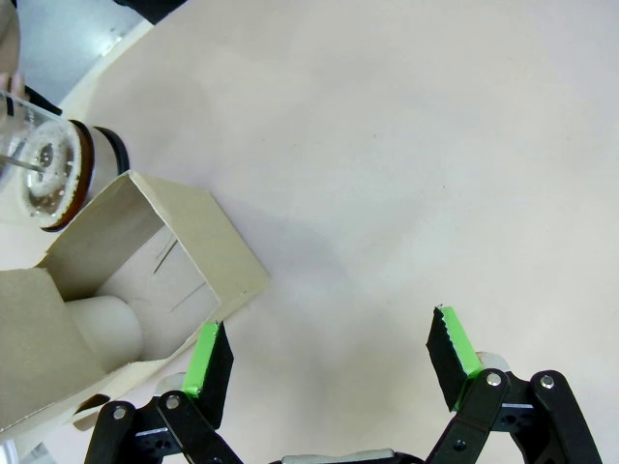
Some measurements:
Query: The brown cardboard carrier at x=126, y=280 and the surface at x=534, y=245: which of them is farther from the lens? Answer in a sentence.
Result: That would be the brown cardboard carrier at x=126, y=280.
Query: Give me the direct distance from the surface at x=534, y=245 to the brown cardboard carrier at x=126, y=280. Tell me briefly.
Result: 0.315m
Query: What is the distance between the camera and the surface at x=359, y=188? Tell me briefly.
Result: Somewhere near 0.236m.
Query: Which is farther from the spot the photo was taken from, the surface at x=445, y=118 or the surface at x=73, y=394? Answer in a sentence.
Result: The farther one is the surface at x=445, y=118.
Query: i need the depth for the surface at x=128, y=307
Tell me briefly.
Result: 0.257m.
